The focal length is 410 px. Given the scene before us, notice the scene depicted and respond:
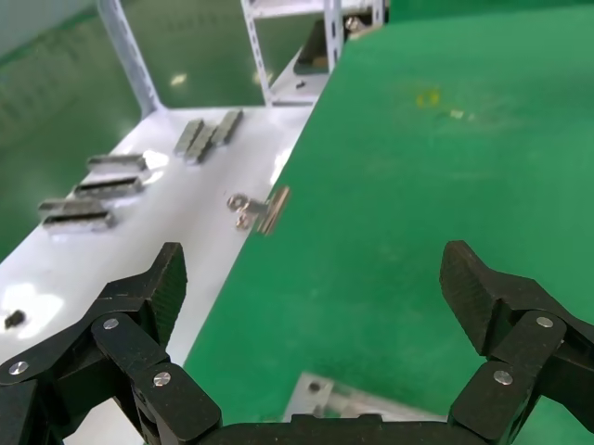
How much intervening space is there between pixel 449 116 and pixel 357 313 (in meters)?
0.319

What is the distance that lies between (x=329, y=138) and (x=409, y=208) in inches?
6.58

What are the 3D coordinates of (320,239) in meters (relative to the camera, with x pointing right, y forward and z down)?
(0.023, 0.407, 0.017)

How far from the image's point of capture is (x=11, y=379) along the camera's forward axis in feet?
0.285

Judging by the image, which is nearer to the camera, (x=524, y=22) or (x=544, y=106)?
(x=544, y=106)

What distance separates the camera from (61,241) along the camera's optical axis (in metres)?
0.651

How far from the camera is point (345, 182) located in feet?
1.524

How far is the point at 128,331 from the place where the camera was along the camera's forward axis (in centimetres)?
10.2

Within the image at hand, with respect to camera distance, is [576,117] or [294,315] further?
[576,117]

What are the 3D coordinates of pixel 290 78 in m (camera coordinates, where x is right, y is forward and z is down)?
(-0.028, 1.793, -0.639)

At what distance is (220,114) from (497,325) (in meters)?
0.827

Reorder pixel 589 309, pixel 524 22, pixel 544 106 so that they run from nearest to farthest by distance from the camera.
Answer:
1. pixel 589 309
2. pixel 544 106
3. pixel 524 22

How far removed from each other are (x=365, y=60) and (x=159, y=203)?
425 mm

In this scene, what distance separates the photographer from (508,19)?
706 mm

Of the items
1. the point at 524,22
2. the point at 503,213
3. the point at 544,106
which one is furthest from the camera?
the point at 524,22

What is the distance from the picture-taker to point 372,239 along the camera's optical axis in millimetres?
396

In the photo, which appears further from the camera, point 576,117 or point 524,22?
point 524,22

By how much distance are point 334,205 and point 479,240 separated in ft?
0.482

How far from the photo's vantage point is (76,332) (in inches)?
4.07

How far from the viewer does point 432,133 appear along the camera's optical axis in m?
0.505

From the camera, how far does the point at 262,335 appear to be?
13.31 inches

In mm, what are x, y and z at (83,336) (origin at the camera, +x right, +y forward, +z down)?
(-56, 104, 30)

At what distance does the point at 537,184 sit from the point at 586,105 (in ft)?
0.554
